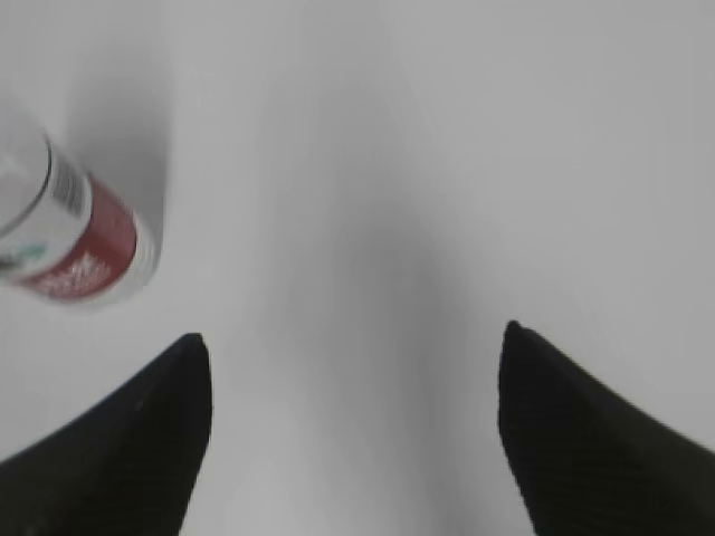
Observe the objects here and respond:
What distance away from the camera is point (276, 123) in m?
0.335

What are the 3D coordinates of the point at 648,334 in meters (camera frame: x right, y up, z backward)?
(0.158, -0.048, -0.303)

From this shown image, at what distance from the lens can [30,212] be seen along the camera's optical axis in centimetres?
18.0

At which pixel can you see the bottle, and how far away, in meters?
[67,235], 0.202 meters

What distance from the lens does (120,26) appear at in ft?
1.157

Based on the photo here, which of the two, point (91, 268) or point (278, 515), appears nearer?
point (91, 268)

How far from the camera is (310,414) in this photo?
11.26 inches

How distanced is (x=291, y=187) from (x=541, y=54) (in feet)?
0.607

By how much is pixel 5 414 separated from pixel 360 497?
18.6cm

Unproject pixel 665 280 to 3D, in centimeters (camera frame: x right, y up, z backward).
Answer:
(17.2, -1.9, -31.2)

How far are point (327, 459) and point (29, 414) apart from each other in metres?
0.154

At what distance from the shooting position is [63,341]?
0.293 meters

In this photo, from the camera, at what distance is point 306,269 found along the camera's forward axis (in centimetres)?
30.8

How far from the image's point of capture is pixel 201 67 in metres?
0.346

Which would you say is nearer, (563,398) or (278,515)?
(563,398)

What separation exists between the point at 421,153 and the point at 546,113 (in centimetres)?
8.4

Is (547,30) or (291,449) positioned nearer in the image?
(291,449)

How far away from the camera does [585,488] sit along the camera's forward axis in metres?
0.085
